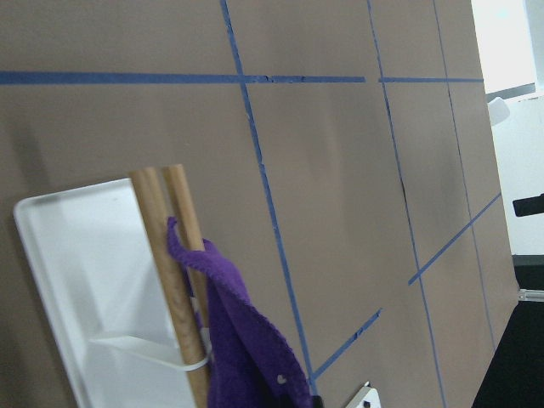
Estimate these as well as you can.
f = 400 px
Please identify which of the spot @ (162,246) and pixel (185,116) is nearest the camera. Return JSON.
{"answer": "spot @ (162,246)"}
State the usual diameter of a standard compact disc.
About 12 centimetres
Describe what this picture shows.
A tilted view of a brownish surface marked with blue lines shows a white tray with two wooden strips and a purple cloth over it.
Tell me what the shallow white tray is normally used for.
A tray like that is normally used for holding or carrying items.
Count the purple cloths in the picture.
There is one purple cloth.
